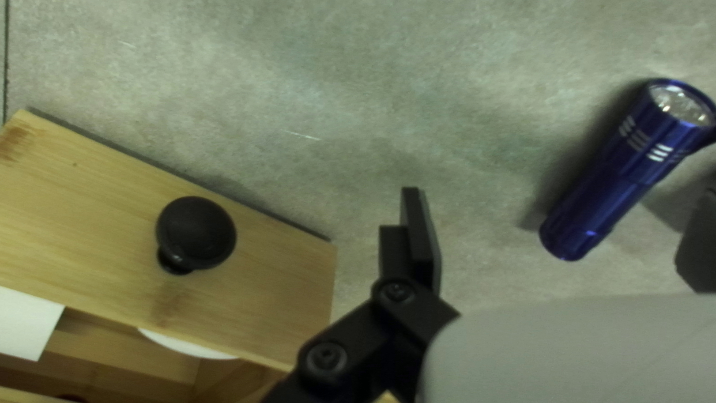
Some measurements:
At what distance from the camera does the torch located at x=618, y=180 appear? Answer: approximately 7.0 inches
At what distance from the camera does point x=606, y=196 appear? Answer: approximately 7.3 inches
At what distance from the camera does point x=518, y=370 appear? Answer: approximately 2.8 inches
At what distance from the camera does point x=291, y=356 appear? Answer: approximately 8.1 inches
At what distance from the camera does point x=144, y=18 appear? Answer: approximately 6.4 inches
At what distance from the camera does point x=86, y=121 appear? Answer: approximately 7.9 inches
